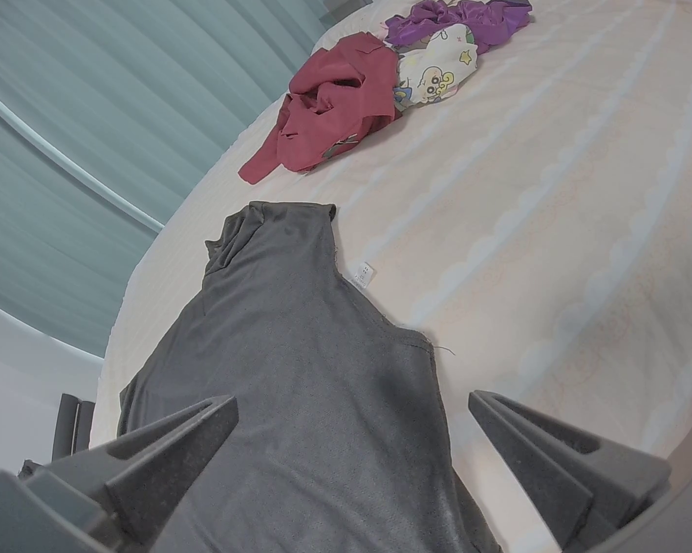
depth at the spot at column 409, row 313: 17 centimetres
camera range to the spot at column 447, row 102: 26 centimetres
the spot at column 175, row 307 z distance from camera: 46 centimetres
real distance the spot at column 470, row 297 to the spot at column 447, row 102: 25 centimetres
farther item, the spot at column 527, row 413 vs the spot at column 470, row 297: the spot at column 470, row 297
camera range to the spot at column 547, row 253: 13 centimetres
